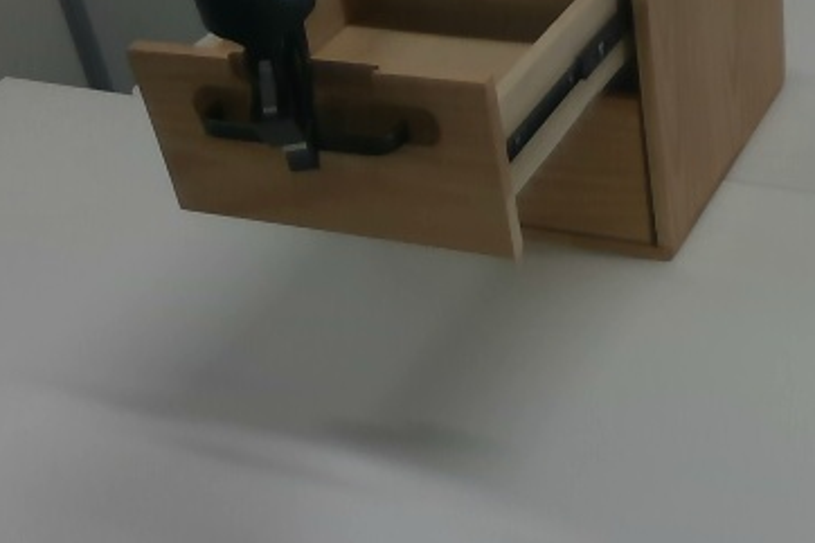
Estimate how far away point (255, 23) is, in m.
0.848
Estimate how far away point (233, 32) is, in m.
0.854
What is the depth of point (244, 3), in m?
0.836
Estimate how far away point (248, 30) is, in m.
0.851
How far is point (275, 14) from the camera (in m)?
0.849
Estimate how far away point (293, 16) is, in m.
0.858
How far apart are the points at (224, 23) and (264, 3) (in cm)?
3.1
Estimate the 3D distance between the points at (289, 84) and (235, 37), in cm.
5.2
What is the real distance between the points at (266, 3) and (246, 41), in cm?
3.1
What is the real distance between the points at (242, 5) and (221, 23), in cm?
2.2
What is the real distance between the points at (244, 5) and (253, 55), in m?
0.038
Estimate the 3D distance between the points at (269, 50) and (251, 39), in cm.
1.4
